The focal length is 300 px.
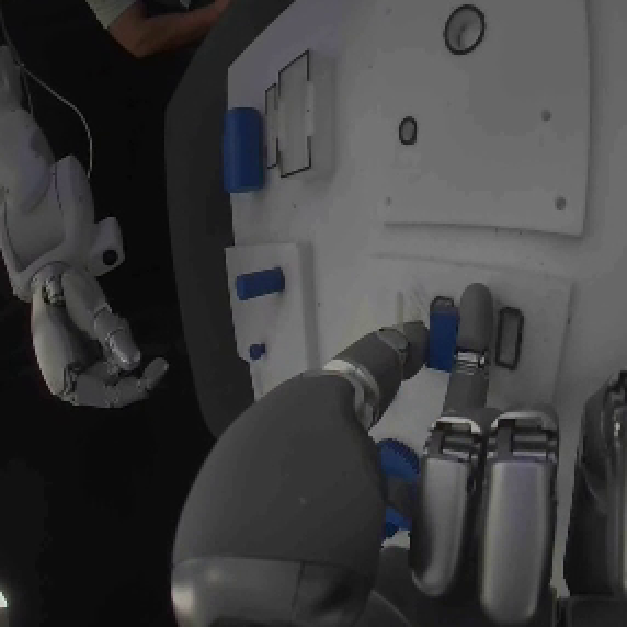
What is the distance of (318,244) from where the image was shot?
0.771 feet

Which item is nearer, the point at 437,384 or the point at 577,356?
the point at 577,356

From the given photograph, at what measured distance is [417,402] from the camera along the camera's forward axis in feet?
0.594

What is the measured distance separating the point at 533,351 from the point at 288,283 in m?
0.190

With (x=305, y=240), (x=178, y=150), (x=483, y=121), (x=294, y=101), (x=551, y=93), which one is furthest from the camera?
(x=178, y=150)

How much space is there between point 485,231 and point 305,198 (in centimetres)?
14.7

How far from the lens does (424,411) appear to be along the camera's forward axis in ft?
0.583

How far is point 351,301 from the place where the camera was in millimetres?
216

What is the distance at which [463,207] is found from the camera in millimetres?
128

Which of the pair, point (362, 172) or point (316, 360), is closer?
point (362, 172)

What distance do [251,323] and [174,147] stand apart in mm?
408

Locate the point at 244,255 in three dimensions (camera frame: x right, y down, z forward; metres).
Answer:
(-0.071, -0.048, 0.311)

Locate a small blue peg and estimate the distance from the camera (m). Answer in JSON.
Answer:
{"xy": [439, 332], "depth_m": 0.131}

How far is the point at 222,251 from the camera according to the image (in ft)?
1.337

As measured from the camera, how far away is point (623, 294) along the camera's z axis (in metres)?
0.078

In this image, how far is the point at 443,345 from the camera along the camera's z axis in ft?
0.425

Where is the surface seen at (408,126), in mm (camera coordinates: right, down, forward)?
(46, -82, 146)

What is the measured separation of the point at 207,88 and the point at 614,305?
49.0cm
